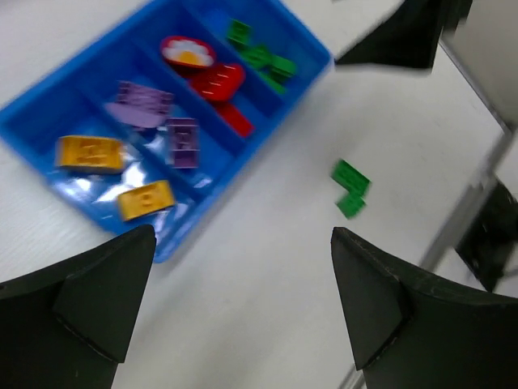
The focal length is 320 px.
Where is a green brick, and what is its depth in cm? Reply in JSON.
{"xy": [344, 173], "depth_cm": 49.2}
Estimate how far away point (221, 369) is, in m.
0.39
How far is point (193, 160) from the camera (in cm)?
38.3
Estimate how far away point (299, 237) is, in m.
0.46
